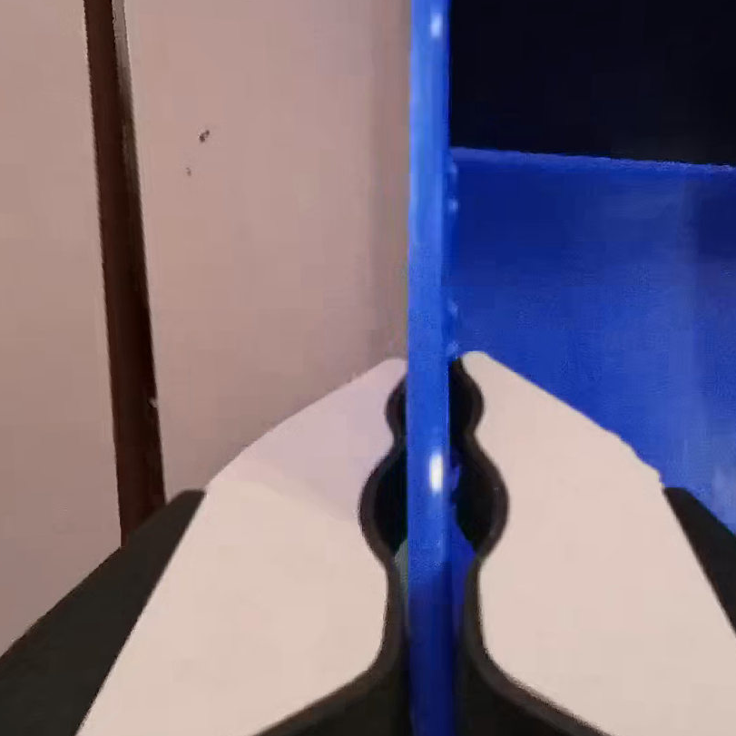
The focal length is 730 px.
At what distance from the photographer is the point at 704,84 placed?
0.563 feet

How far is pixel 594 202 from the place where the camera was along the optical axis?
0.666ft

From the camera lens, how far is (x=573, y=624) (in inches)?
2.83

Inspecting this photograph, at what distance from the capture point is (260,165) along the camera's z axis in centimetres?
21.4

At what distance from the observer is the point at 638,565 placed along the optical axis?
0.08 metres

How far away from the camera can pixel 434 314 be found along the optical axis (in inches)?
3.91

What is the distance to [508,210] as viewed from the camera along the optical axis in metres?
0.20

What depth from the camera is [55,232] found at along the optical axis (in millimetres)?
222

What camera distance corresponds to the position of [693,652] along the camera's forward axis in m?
0.07
